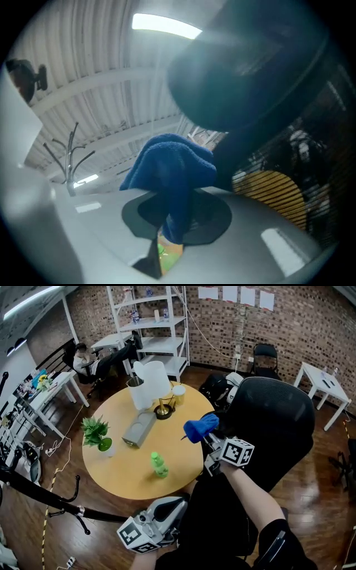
Seen from the camera, the spot at x=106, y=162 lies at a depth of 263 centimeters.
The distance from the camera to the spot at x=138, y=111 is 200 centimeters.
The spot at x=116, y=115 lies at a distance from the spot at x=106, y=162 of about 222 centimeters.
The depth of the spot at x=116, y=115 is 167 centimeters.
As the crow flies, the spot at x=157, y=66 to the spot at x=138, y=111 is 125 centimeters.
The spot at x=108, y=139 has a depth from the camera of 190 centimeters.
Between the spot at x=145, y=68 and the spot at x=108, y=111, the object deeper in the scene is the spot at x=108, y=111.
